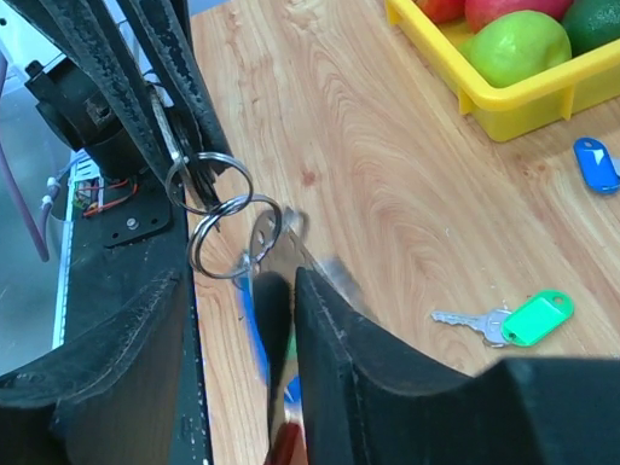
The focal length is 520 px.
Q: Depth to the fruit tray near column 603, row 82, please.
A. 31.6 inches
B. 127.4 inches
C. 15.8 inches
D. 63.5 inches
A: C
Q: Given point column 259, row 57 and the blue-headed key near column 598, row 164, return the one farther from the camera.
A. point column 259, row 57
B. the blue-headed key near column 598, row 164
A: A
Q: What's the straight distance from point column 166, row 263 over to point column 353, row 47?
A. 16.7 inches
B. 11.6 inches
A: B
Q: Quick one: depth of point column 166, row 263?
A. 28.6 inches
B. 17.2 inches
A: B
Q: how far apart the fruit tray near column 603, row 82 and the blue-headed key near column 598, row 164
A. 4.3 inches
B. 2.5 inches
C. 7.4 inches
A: B
